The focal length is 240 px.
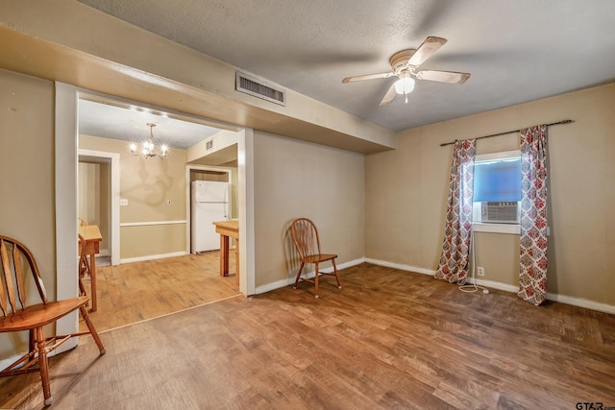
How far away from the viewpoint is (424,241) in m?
3.92

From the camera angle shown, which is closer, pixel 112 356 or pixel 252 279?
pixel 112 356

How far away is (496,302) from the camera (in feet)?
9.10

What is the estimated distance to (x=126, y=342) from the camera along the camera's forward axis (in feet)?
6.64

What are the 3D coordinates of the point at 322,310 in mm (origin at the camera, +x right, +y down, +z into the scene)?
(160, 1133, 2611)

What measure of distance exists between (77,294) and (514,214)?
15.4 feet

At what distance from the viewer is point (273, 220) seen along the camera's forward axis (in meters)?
3.30

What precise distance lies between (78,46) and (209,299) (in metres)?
2.56

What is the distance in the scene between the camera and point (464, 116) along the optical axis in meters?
3.47

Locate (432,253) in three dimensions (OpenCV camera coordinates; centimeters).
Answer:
(197, 76, 383)

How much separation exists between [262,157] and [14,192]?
2.15m

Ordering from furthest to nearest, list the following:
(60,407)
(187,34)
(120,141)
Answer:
1. (120,141)
2. (187,34)
3. (60,407)

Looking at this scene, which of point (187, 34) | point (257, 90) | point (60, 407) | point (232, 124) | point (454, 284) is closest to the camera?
point (60, 407)

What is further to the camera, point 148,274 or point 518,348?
point 148,274

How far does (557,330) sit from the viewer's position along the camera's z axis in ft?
7.10

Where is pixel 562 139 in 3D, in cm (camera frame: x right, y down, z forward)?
(292, -75, 278)

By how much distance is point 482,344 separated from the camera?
198 cm

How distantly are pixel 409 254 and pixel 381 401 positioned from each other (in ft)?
9.79

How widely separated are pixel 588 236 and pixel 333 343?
9.90 feet

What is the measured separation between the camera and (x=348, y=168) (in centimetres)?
438

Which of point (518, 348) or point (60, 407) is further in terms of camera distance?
point (518, 348)

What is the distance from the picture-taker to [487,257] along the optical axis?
10.8ft

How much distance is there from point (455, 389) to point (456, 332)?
2.51ft
